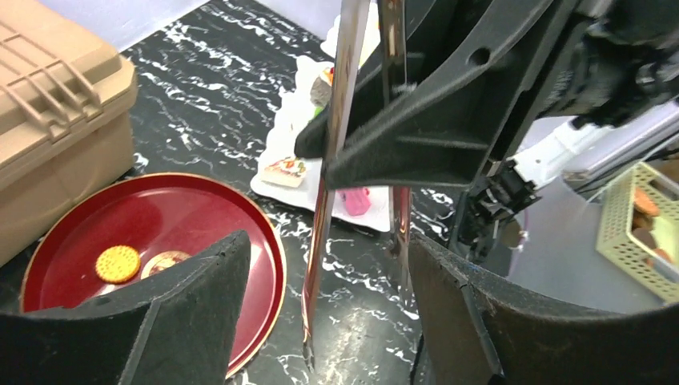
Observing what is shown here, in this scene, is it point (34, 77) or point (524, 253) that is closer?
point (34, 77)

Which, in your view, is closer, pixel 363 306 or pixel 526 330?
pixel 526 330

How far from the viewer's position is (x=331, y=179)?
14.5cm

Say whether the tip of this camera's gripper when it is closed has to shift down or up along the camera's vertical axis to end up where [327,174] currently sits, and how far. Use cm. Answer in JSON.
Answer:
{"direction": "up", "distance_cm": 2.7}

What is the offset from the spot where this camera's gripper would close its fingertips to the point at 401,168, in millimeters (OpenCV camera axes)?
(34, -31, 12)

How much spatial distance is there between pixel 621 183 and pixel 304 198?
0.79m

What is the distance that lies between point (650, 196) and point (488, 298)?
1.10 metres

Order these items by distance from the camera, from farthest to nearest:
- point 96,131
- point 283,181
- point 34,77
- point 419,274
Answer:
point 283,181 > point 96,131 > point 34,77 > point 419,274

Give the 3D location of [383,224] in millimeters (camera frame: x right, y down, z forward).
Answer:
(86, 48, 591)

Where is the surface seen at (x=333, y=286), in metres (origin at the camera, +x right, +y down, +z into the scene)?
(0.000, 0.137, 0.525)

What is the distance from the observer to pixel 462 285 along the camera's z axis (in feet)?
0.29

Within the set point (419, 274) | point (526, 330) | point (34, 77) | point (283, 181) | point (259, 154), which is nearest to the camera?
point (526, 330)

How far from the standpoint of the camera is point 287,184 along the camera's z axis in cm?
57.8

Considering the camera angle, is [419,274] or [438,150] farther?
[438,150]

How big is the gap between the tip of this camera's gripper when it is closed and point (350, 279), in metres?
0.41

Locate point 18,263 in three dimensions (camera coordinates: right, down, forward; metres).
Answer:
(-0.382, 0.082, 0.415)

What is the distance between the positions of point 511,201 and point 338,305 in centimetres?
35.6

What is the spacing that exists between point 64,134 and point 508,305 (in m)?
0.41

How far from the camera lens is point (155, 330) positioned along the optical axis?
70 millimetres

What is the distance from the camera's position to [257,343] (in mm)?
430

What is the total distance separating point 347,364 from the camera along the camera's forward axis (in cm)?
47.2

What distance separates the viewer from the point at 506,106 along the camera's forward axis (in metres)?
0.15

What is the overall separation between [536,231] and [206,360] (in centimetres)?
78.6

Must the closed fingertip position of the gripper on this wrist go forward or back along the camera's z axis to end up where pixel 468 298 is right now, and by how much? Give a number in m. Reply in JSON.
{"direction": "back", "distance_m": 0.066}

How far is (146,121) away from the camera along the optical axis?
22.73 inches

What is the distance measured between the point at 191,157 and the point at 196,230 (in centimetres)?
13.5

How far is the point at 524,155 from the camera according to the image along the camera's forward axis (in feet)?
1.86
